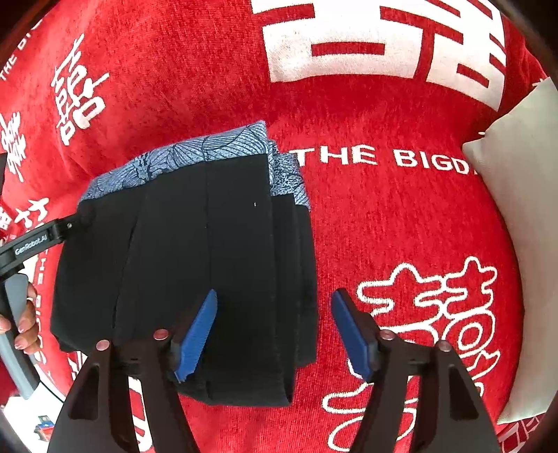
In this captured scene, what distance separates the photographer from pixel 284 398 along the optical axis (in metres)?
0.09

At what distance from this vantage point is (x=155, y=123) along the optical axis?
212 mm

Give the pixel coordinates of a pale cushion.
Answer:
[523, 209]

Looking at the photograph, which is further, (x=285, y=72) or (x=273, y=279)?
(x=285, y=72)

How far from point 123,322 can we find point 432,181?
1.004ft

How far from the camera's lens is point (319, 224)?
0.18 meters

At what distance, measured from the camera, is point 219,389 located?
0.296 feet

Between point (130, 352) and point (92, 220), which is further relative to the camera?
point (92, 220)

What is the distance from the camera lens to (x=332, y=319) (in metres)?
0.15

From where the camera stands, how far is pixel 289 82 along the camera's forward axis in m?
0.18

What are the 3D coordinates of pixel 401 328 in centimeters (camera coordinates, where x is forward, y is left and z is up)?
(13.8, -10.1, -7.2)

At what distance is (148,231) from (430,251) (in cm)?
23.1

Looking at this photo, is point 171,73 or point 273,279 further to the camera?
point 171,73

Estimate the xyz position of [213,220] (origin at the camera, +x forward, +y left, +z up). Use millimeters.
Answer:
(127, 37, 11)

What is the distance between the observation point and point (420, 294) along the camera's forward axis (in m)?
0.14

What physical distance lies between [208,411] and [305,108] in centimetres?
32.6

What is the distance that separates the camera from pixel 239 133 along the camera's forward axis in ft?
0.45

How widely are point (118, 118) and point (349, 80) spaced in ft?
0.92
